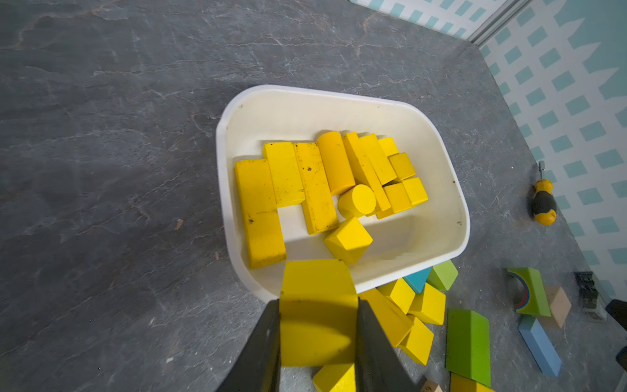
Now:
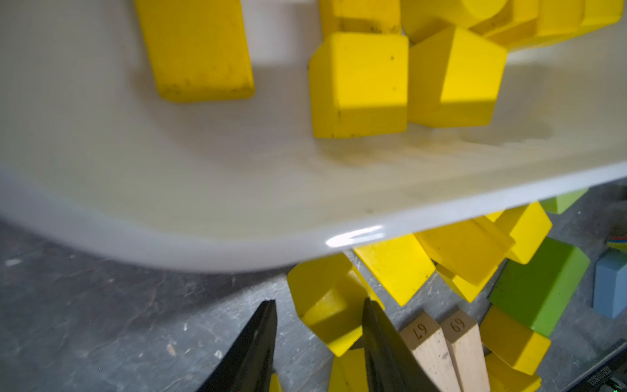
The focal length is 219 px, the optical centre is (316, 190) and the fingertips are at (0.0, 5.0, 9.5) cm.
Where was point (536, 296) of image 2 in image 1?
[466, 353]
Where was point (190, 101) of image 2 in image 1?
[263, 266]
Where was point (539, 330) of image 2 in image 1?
[480, 380]
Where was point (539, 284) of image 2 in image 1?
[465, 343]
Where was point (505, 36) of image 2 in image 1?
[380, 215]
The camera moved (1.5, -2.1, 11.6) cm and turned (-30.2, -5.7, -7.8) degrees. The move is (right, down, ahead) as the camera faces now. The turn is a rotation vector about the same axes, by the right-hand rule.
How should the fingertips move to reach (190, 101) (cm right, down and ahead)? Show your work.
In image 1: (263, 266)
Lens distortion: small
With the camera's turn undone = (263, 266) rotated by (30.2, 5.7, 7.8) degrees = (286, 141)
Shift in x = 286 - 190 = 96 px
Pixels from centre = 286 - 316 = -30 px
Depth = (focal length * move right - pixels from centre * move ahead) / shift = (219 * 1.5 - (-30) * 11.6) / 96 = (328.5 - (-348)) / 96 = 676.5 / 96 = 7.0 cm
Right of the camera: about -4.1 cm
Down from the camera: about -2.7 cm
From the fingertips = (right, down, depth) - fingertips = (-4.1, -2.7, 7.0) - (0.0, 5.0, 9.5) = (-4.1, -7.7, -2.5) cm
If I closed now, would that point be between the fingertips? no
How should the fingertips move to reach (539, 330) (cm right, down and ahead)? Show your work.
In image 1: (480, 380)
Lens distortion: small
With the camera's turn undone = (480, 380) rotated by (30.2, 5.7, 7.8) degrees = (452, 254)
Shift in x = 452 - 539 = -87 px
Pixels from centre = 452 - 316 = 136 px
Depth = (focal length * move right - pixels from centre * move ahead) / shift = (219 * 1.5 - 136 * 11.6) / (-87) = (328.5 - 1577.6) / (-87) = -1249.1 / (-87) = 14.4 cm
Right of the camera: about 14.8 cm
Down from the camera: about 8.7 cm
From the fingertips = (right, down, depth) - fingertips = (14.8, 8.7, 14.4) - (0.0, 5.0, 9.5) = (14.8, 3.7, 4.9) cm
If I closed now, would that point be between the fingertips? no
